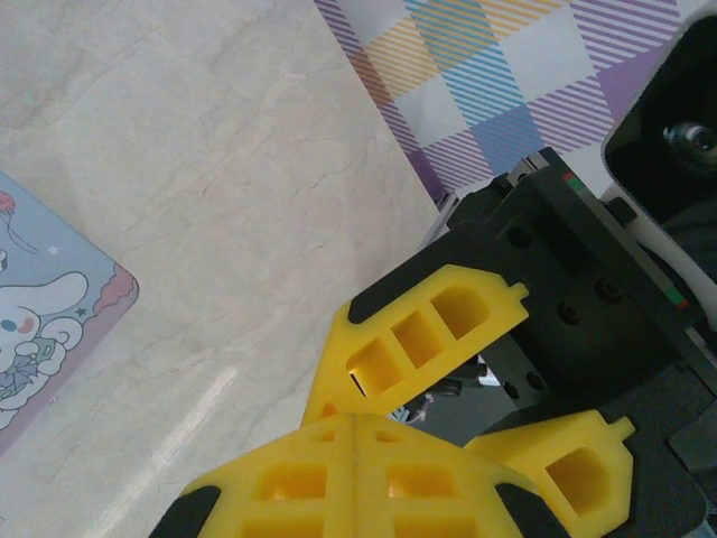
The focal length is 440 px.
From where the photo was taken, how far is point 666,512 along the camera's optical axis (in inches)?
3.30

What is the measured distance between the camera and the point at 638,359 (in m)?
0.101

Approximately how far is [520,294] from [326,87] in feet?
1.725

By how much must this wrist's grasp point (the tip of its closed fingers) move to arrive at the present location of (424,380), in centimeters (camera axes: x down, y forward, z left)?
(-1.1, 0.2, -1.5)

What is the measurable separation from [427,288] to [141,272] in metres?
0.341

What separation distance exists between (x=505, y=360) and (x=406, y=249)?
0.490m

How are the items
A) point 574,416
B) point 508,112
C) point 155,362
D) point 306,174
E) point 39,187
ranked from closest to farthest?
point 574,416 → point 39,187 → point 155,362 → point 306,174 → point 508,112

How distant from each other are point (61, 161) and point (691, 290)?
1.332 ft

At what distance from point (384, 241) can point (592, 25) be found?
13.64 inches

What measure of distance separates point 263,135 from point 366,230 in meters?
0.178

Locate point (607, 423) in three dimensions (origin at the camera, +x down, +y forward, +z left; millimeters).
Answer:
(32, 91, -53)

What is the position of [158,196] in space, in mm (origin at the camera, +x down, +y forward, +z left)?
(-67, 396, 175)

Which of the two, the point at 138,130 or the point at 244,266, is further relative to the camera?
the point at 244,266

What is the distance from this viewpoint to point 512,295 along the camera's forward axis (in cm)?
9.9

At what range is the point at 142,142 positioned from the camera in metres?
0.392

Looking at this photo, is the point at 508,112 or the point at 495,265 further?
the point at 508,112

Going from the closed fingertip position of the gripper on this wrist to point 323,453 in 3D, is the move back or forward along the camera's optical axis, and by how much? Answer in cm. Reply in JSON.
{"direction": "back", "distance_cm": 2.1}

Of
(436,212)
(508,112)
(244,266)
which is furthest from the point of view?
(436,212)

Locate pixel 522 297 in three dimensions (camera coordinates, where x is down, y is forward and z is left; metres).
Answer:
(0.006, 0.100, -0.039)

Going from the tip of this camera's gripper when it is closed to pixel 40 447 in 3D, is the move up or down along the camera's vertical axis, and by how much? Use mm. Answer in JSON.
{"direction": "down", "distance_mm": 92}

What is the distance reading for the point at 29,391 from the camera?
0.254 meters

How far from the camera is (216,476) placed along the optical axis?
0.065m

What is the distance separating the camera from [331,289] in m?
0.521

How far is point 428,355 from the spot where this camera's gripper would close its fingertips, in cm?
2.4

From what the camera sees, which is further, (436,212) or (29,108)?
(436,212)

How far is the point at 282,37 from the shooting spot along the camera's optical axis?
52.4 cm

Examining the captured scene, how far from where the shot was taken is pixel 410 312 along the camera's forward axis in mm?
99
